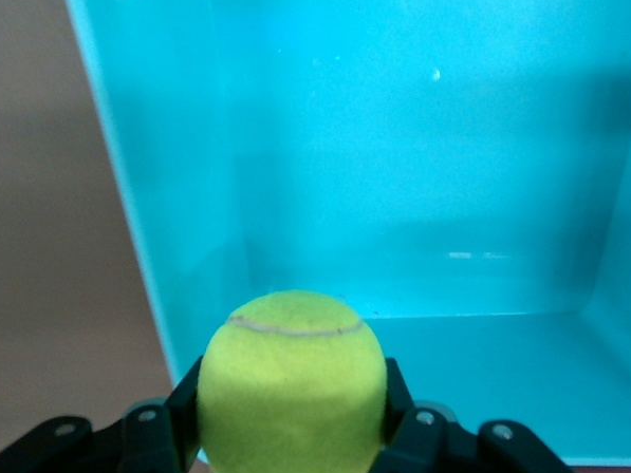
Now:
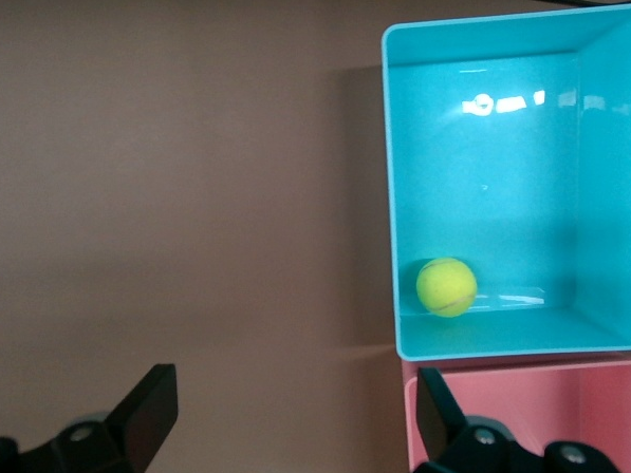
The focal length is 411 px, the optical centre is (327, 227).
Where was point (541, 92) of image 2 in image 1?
out of view
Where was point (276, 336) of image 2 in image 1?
[64, 357]
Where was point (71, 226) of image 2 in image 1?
out of view
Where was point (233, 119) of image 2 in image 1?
out of view
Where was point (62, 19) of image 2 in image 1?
out of view
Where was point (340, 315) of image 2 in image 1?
hidden
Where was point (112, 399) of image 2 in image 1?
out of view
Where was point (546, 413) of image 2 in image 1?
hidden
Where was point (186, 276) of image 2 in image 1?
out of view
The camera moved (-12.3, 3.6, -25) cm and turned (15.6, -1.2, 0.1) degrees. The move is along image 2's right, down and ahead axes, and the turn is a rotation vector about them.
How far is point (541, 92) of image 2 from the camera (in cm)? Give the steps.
In image 1: out of view, so can't triangulate
Depth by eye ~ 46.3 cm
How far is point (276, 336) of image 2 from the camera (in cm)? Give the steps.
In image 1: (64, 357)
Lens distortion: small
Without the rotation = (64, 357) rotated by (-15.6, 1.2, -0.1) degrees = (41, 493)
Shift in x = 41 - 276 = -235 px
Pixels from centre = 41 - 327 = -286 px
Depth = (focal length * move right - pixels from centre * move ahead) / shift = (411 * (-12.3) - (-286) * (-25)) / (-235) = (-5055.3 - 7150) / (-235) = -12205.3 / (-235) = 51.9 cm
